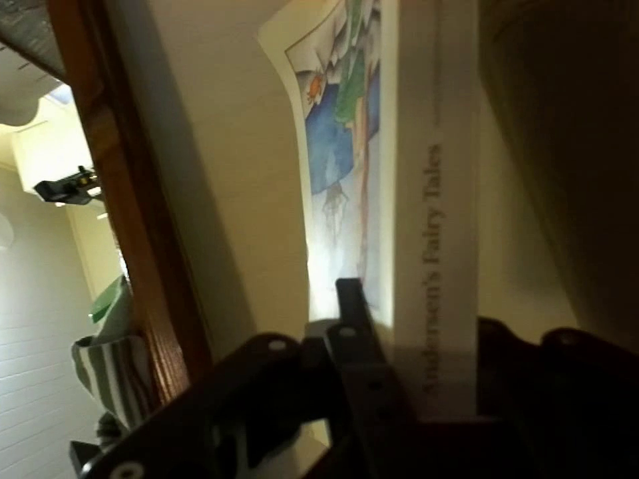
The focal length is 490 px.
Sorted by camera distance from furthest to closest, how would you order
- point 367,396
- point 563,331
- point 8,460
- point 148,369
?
point 8,460, point 148,369, point 563,331, point 367,396

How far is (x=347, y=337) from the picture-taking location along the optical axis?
4.87 inches

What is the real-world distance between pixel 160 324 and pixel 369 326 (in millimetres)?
328

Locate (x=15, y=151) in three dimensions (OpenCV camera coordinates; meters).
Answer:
(-1.716, -0.498, 2.708)

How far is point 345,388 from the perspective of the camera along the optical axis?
9.7cm

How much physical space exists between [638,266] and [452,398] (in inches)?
10.65

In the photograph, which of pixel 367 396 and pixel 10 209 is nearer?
pixel 367 396

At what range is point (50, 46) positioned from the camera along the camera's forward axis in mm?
523

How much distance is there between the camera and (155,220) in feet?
1.445

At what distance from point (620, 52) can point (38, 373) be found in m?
3.129

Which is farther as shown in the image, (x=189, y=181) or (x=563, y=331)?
(x=189, y=181)

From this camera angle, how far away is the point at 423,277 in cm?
11.3

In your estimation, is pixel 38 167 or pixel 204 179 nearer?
pixel 204 179

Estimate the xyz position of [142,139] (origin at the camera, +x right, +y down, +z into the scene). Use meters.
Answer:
(-0.170, -0.096, 0.465)

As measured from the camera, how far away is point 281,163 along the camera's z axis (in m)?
0.458

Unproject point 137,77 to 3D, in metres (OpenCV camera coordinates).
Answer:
(-0.182, -0.162, 0.484)

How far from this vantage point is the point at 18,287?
2762mm

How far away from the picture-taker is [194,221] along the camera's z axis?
1.561 ft

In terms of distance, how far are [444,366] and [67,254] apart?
143.58 inches

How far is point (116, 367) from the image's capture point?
1.295ft

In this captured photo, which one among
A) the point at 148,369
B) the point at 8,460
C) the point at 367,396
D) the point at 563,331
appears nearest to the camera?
the point at 367,396

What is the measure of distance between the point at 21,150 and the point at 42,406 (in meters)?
1.450

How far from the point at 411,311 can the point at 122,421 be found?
37.7 cm
